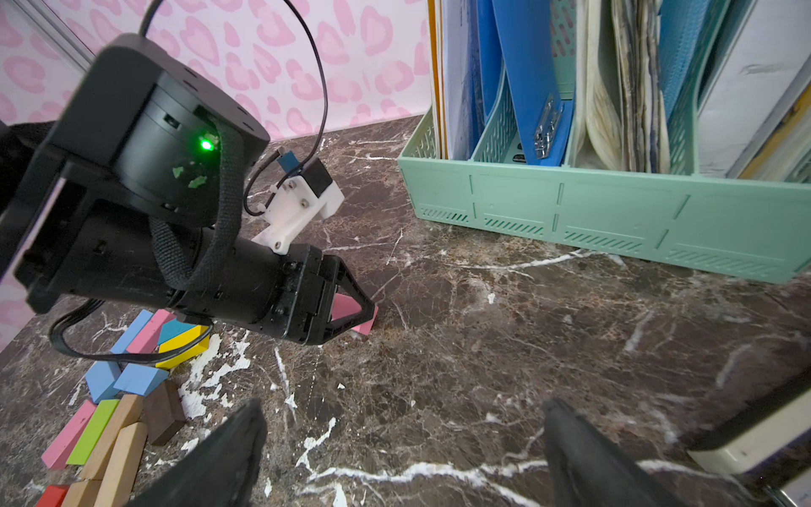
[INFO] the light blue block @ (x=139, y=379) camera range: 34.5 cm.
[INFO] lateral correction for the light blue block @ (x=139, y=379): Left 32.2 cm.
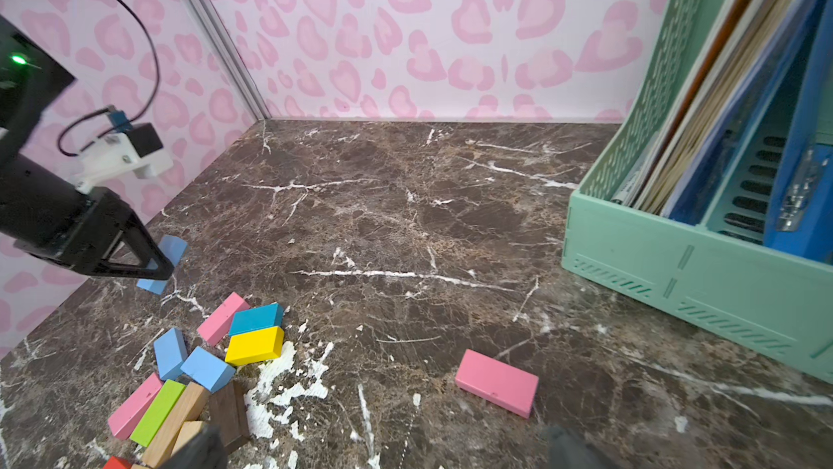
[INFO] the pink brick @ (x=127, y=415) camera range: 36.3 cm.
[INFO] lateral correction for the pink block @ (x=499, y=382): Right 9.1 cm.
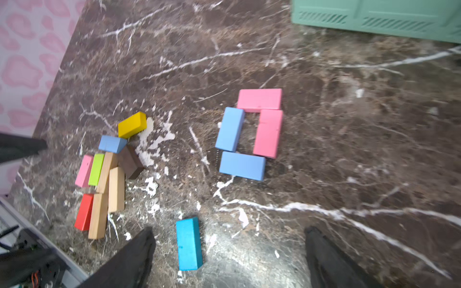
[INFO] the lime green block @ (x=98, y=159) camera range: 33.5 cm.
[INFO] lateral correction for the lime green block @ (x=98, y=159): Left 27.3 cm.
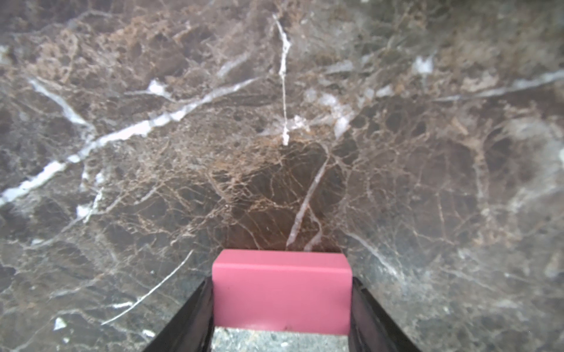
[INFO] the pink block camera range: 8.6 cm.
